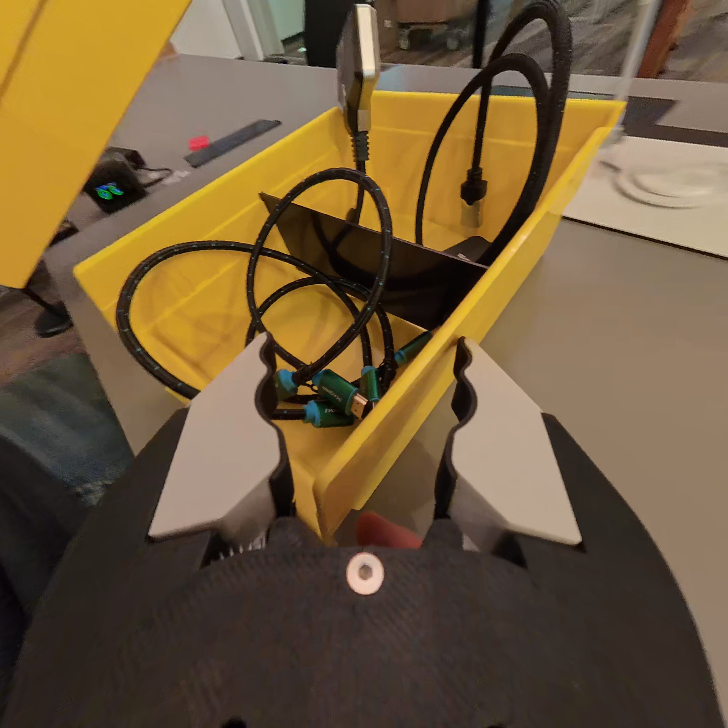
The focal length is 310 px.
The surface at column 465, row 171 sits 24.8 cm from the camera.
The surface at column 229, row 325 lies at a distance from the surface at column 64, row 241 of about 41.5 cm.
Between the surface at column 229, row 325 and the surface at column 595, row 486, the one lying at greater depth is the surface at column 229, row 325.
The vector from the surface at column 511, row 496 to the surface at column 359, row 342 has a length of 17.7 cm.
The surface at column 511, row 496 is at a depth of 6.6 cm.
